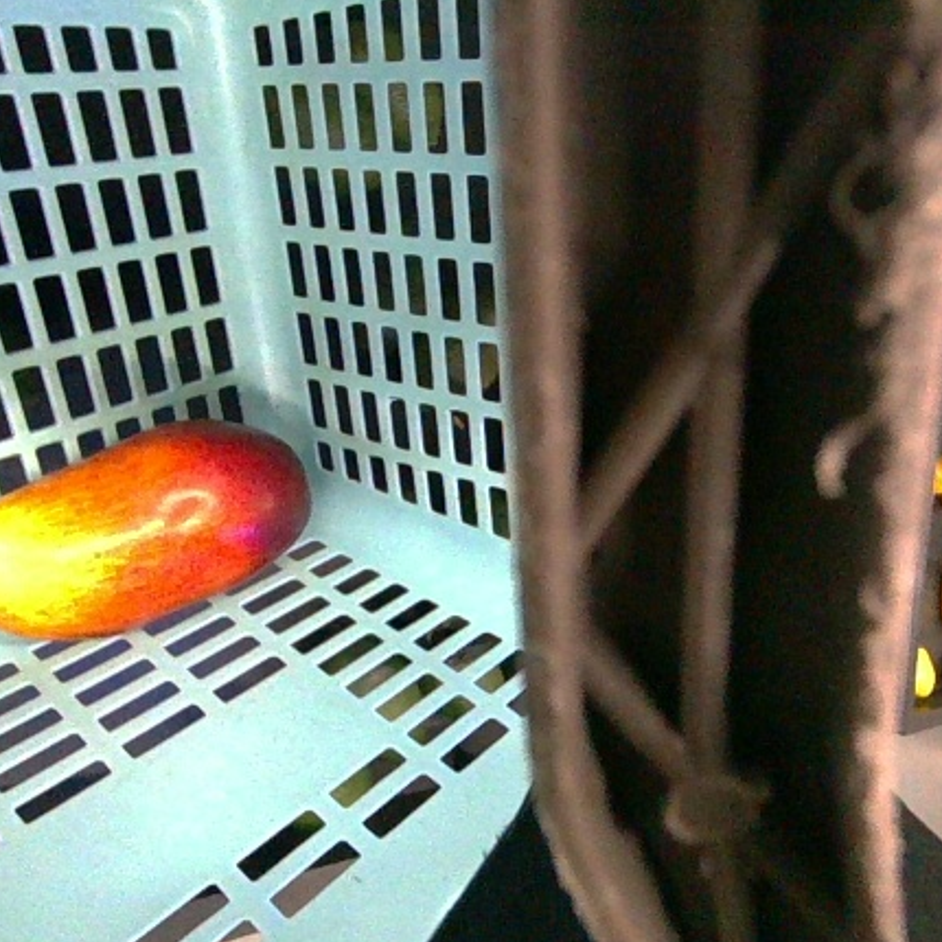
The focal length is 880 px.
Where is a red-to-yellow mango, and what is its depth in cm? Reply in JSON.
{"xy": [128, 529], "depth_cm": 27.2}
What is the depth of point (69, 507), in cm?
26.6
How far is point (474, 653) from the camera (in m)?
0.291
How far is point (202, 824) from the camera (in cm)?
23.2
